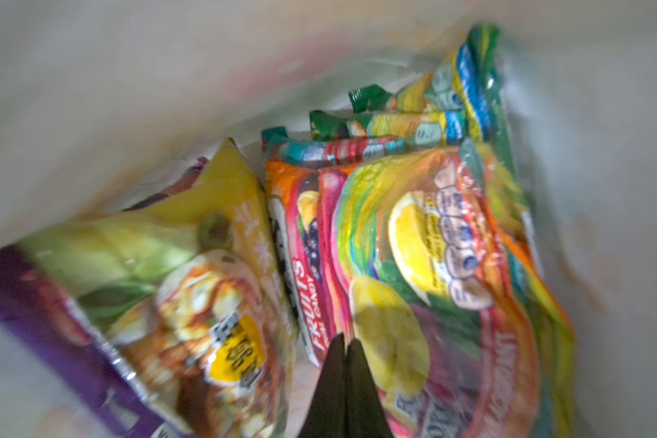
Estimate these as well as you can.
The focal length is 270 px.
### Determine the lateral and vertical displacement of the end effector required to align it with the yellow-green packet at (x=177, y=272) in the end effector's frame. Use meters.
0.054 left, 0.027 up

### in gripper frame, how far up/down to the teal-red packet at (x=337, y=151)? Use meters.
0.049 up

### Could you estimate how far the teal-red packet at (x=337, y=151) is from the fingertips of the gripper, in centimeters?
7.3

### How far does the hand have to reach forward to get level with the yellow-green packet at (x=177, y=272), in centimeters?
0.7

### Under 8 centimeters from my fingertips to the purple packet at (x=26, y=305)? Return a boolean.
False

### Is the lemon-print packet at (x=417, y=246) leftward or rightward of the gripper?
right

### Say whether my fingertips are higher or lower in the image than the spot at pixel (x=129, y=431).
Higher

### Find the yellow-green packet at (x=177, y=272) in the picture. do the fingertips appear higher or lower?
Lower

